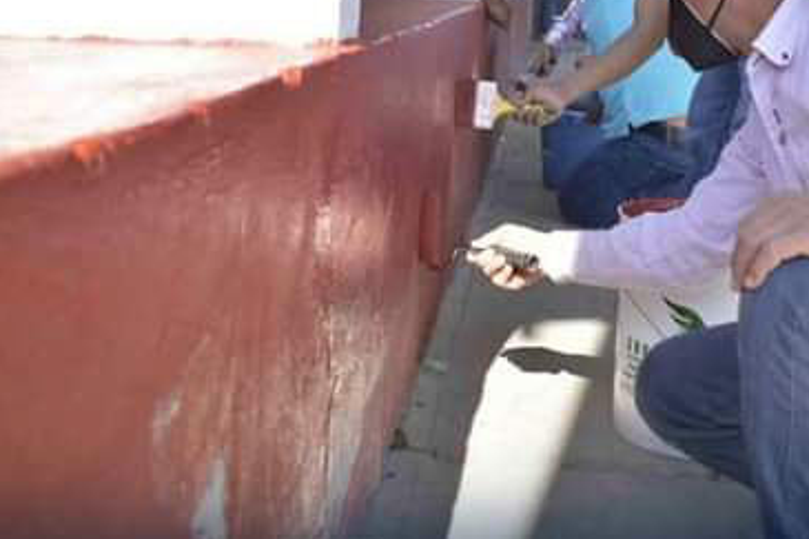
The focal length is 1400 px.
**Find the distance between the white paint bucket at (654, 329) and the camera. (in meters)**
The depth is 2.294 m.

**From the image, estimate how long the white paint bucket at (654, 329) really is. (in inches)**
That's around 15.9 in.

